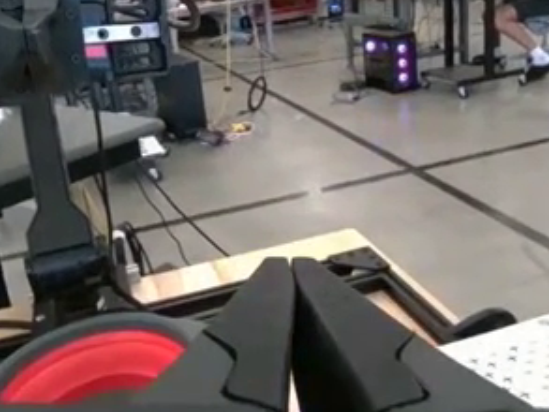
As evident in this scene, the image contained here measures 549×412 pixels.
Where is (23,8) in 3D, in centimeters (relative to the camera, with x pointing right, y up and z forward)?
(-15.3, 12.0, 35.3)

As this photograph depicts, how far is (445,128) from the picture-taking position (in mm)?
4024

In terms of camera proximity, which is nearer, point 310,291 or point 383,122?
point 310,291

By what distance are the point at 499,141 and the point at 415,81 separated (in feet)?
4.476

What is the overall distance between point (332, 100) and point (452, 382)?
4.988 meters

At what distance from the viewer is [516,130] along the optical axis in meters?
3.839

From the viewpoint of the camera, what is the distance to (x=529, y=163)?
133.01 inches

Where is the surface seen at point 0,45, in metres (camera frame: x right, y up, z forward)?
(-0.160, 0.093, 0.337)

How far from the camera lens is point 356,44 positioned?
575.8 centimetres

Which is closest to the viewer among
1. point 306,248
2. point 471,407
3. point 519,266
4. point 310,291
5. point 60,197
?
point 471,407

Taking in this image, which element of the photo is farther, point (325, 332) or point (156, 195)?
point (156, 195)

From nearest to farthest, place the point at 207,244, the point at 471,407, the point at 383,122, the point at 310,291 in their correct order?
1. the point at 471,407
2. the point at 310,291
3. the point at 207,244
4. the point at 383,122

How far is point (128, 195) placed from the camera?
352.8 centimetres

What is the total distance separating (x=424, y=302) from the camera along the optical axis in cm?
71.9

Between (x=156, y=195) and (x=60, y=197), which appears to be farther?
(x=156, y=195)

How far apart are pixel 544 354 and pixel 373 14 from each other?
5491 millimetres

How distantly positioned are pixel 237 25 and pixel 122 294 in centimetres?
560.6

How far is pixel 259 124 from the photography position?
4614 mm

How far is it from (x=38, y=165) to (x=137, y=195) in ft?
9.709

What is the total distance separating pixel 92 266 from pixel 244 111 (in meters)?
4.320

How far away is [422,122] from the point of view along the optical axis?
13.624 ft

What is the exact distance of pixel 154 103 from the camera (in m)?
4.198

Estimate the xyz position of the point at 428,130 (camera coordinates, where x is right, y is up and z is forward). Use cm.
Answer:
(99.5, 50.2, 401.9)
